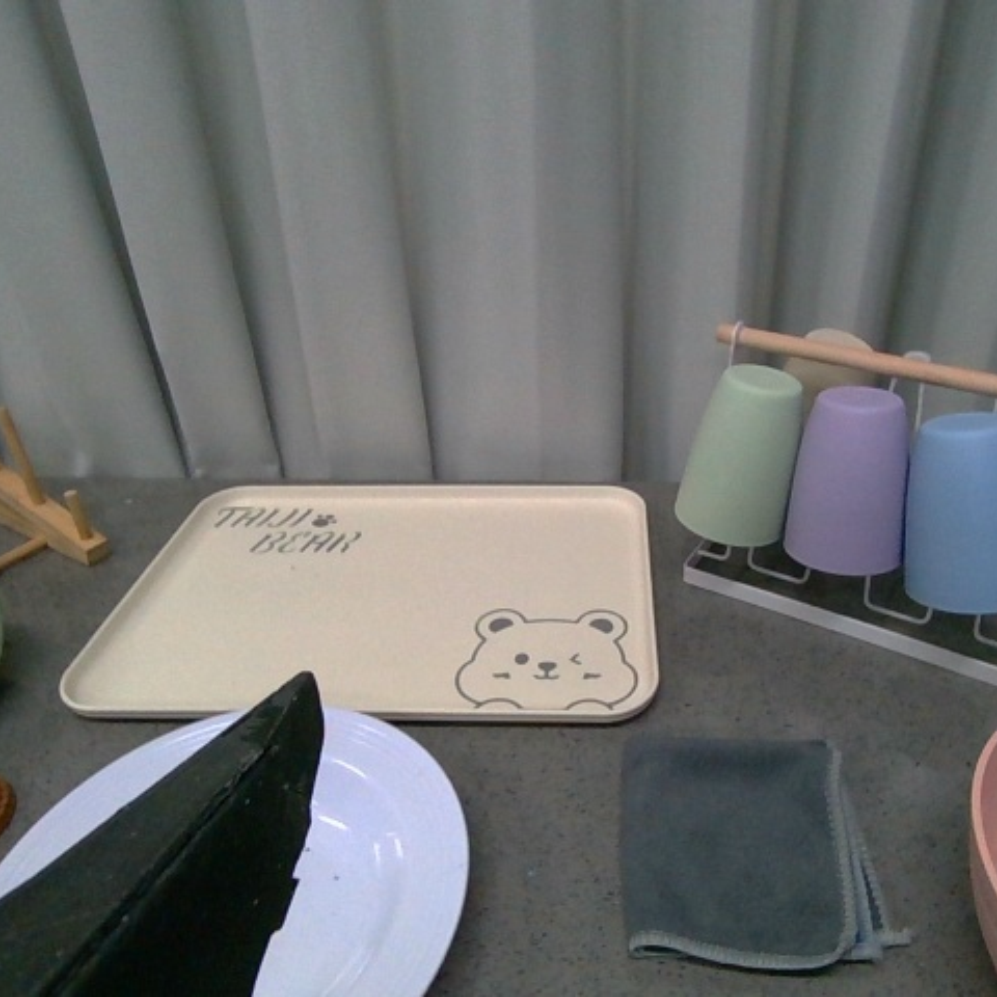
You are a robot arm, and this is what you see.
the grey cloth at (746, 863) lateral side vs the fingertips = right
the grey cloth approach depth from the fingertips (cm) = 18.8
